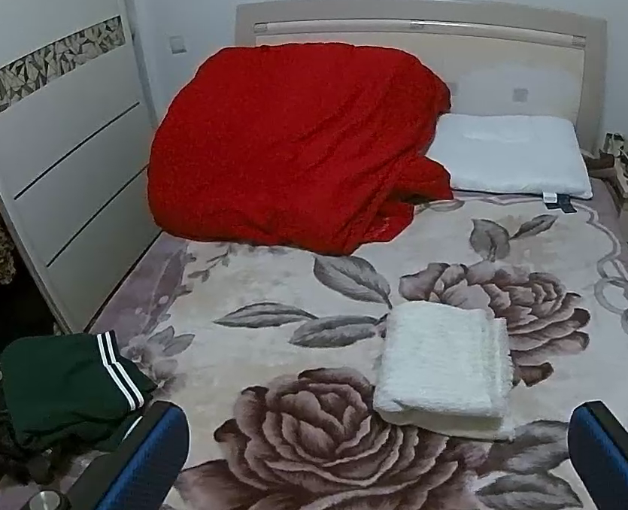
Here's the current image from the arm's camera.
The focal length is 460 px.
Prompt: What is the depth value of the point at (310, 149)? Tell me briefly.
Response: The camera is 125.2 cm from the point at (310, 149).

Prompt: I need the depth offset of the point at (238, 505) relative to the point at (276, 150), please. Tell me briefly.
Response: Looks like -57.1 cm.

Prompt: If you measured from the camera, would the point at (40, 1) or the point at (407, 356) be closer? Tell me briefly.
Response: The point at (407, 356) is in front.

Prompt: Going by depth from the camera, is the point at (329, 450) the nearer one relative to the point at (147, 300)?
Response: Yes.

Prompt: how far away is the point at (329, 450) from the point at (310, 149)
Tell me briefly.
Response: 80.0 cm or so.

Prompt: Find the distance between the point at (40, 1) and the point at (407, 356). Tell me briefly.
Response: My estimate is 164.3 cm.

